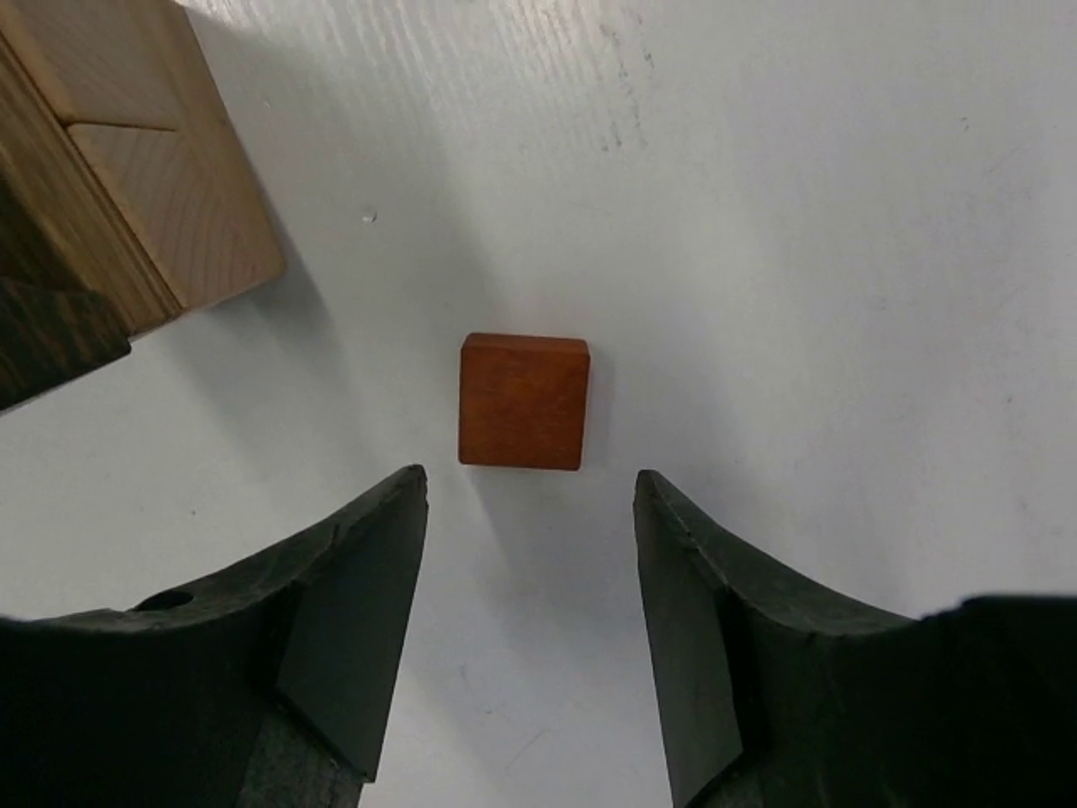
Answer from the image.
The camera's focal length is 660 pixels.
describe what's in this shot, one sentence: A small reddish-brown block sits on a pale, scuffed surface just beyond two open dark gripper fingers, with part of a wooden object at the upper left.
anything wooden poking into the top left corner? Yes, a wooden object.
Where along the depth axis is the reddish-brown cube near (525, 403), counting from the camera, in cm? 15.5
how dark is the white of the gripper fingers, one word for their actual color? Black
Tell me the width of the reddish-brown cube near (525, 403) in the real world. [cm] 2.9
